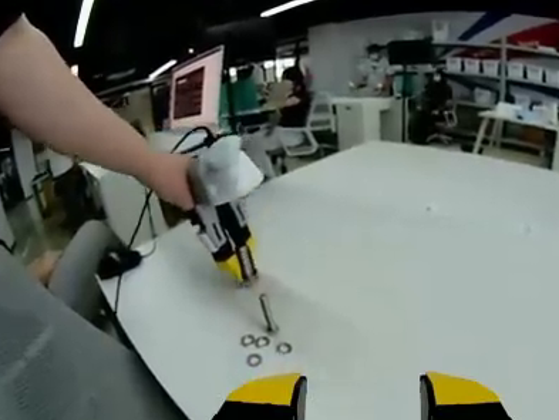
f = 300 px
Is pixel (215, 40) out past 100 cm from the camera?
Yes
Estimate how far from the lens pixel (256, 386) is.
9.2 cm
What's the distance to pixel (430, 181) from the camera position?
75.0 cm
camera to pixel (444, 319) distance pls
31.2 cm
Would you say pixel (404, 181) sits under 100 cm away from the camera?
Yes
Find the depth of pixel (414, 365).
26.5 cm
